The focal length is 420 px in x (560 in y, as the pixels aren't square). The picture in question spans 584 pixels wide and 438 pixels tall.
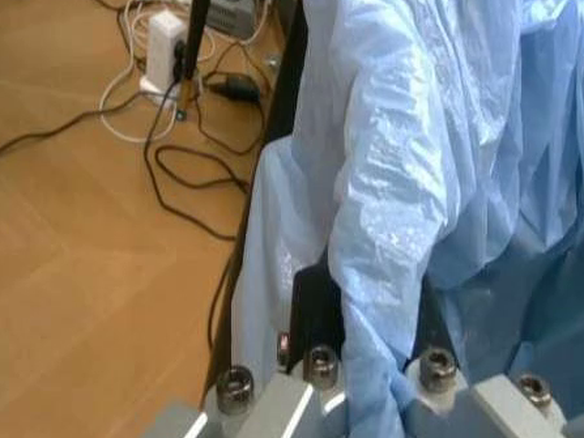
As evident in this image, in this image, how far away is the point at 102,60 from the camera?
3.899 feet

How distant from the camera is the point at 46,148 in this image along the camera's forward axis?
3.119ft

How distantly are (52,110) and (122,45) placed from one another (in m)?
0.299

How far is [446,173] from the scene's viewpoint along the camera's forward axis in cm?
11.8

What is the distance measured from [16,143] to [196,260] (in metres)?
0.432

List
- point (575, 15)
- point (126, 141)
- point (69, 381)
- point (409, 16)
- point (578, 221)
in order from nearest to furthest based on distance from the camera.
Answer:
point (409, 16) < point (575, 15) < point (578, 221) < point (69, 381) < point (126, 141)

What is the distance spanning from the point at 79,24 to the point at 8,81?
28.3 centimetres

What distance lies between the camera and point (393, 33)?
4.79 inches

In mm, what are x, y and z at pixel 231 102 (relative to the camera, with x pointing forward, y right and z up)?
(1245, -167, 247)

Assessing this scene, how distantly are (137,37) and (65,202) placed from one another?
55.8 cm

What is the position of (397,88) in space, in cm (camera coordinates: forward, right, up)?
(11.7, 3.0, 2.7)

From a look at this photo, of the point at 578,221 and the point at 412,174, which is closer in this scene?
the point at 412,174

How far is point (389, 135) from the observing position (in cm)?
11.3

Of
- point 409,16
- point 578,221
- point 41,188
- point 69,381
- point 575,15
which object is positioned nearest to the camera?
point 409,16

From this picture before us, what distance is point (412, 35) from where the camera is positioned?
12.3 centimetres

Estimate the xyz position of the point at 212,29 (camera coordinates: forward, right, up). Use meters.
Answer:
(1.444, -0.256, 0.465)

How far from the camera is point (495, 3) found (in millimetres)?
134

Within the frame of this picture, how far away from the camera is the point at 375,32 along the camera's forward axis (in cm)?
12.2

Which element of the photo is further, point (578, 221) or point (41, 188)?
point (41, 188)

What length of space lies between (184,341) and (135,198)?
0.298m

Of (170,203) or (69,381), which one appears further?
(170,203)

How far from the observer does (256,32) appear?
4.895 feet

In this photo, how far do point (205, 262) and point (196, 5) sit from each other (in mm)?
428
